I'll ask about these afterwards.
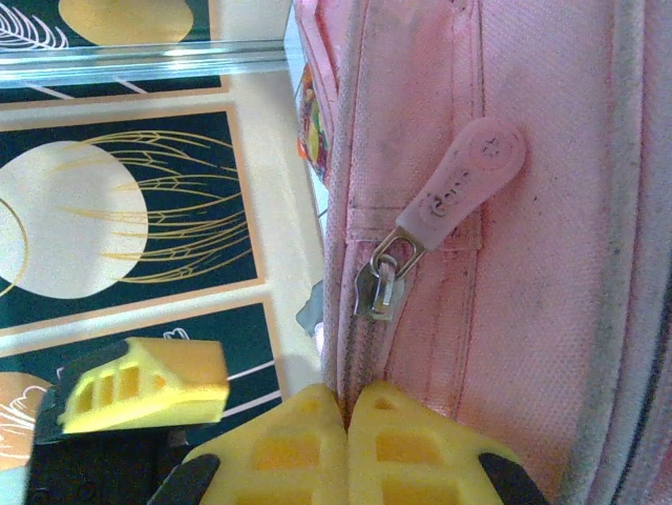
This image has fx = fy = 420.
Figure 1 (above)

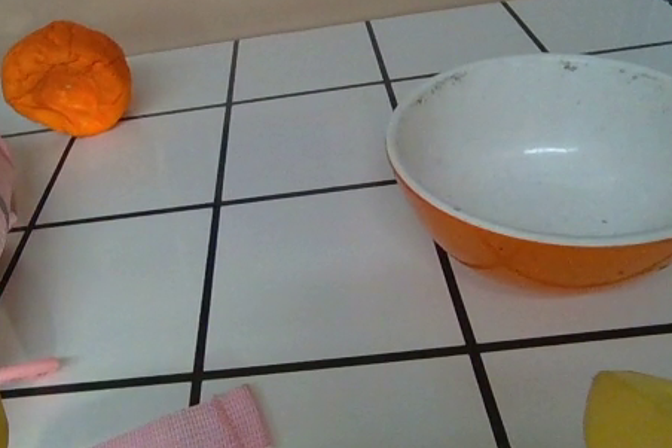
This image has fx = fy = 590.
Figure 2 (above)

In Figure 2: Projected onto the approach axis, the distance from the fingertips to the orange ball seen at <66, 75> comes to 267mm.
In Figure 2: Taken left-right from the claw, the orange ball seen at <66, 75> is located 125mm left.
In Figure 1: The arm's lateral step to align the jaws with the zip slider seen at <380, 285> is 7mm right.
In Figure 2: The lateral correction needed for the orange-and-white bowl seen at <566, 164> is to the right.
